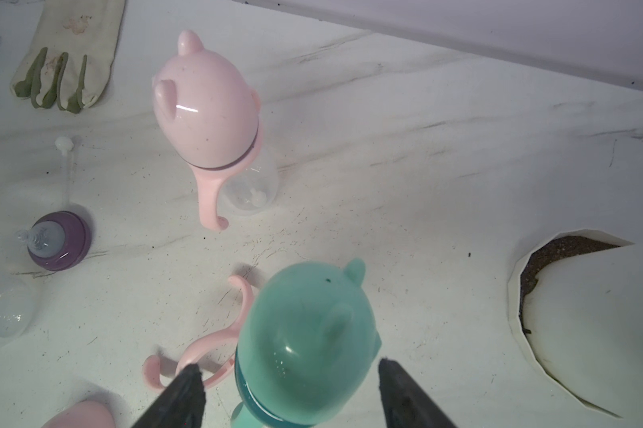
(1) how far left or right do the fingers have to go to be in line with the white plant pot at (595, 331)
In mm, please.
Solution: right by 234
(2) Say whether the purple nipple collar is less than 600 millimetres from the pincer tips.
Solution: Yes.
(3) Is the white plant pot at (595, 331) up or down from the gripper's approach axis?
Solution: down
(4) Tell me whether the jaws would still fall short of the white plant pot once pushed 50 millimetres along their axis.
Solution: Yes.
